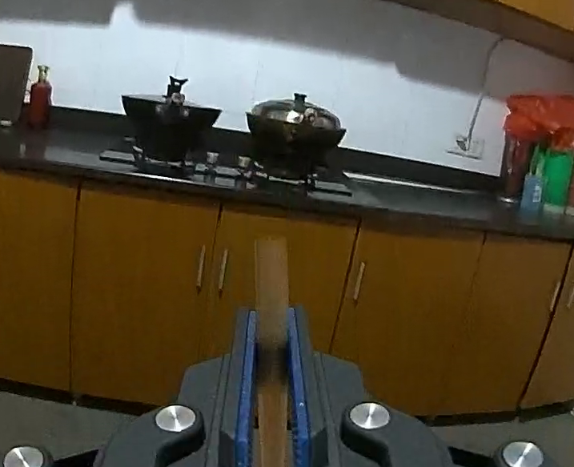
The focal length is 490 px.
[request] Depth-wise, which is further back, the spot at pixel [397, 145] or the spot at pixel [162, 332]?
[reply] the spot at pixel [397, 145]
[request] Compute the depth of the spot at pixel [70, 420] in camera coordinates. Use m.
[reply] around 1.33 m
[request] Which is further into the scene, the spot at pixel [276, 216] or the spot at pixel [539, 62]?
[reply] the spot at pixel [539, 62]
